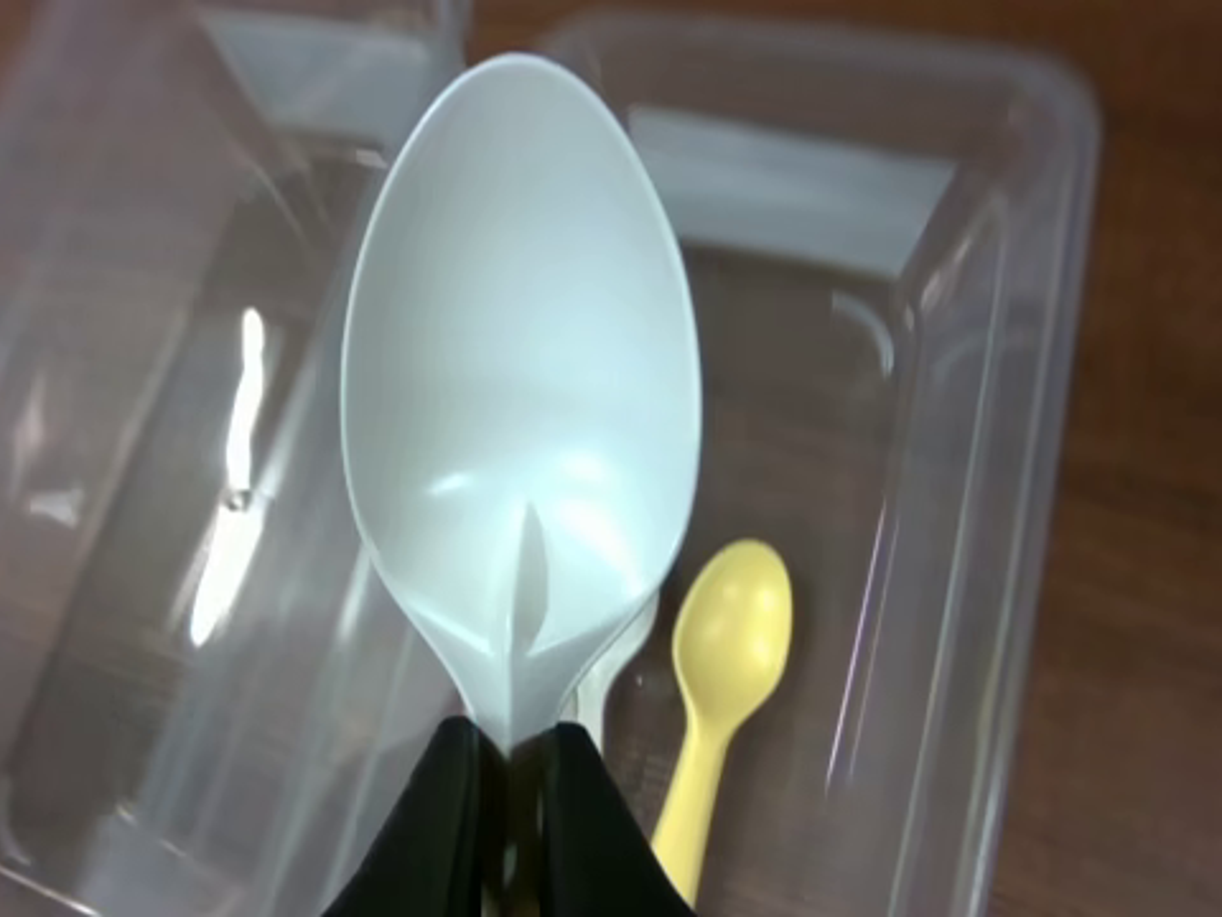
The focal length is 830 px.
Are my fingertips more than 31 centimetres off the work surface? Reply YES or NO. NO.
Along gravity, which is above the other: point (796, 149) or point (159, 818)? point (796, 149)
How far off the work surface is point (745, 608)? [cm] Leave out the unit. 1.7
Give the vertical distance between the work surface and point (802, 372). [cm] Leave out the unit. 0.0
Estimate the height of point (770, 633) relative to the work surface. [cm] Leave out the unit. 1.5
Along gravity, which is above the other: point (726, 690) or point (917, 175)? point (917, 175)
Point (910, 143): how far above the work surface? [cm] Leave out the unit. 4.7
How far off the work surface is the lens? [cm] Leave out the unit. 27.7
